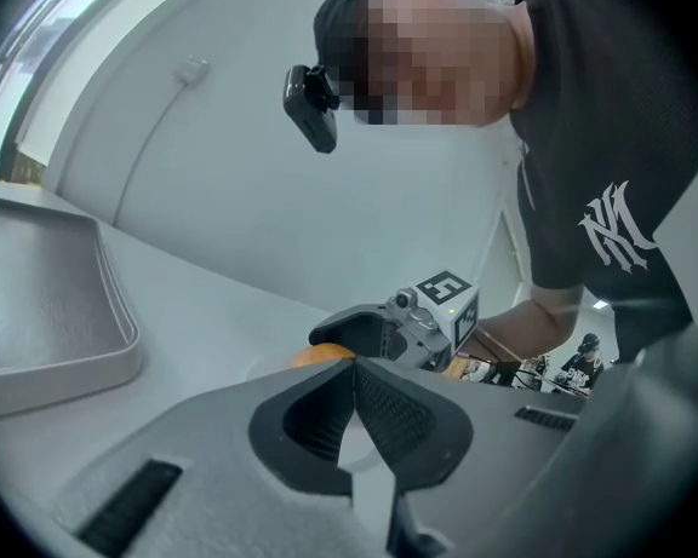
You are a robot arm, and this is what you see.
> What's the as-the-crow-flies distance from the surface at (417, 183) to the surface at (387, 144)? (Unit: metres) Return JSON.
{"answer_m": 0.251}
> What's the as-the-crow-flies distance from the surface at (436, 184) to the surface at (381, 178)? (Unit: metres) Return JSON.
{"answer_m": 0.405}
> What's the as-the-crow-flies distance from the surface at (236, 172) to the surface at (320, 162)? (Unit: metres) Return JSON.
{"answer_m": 0.278}
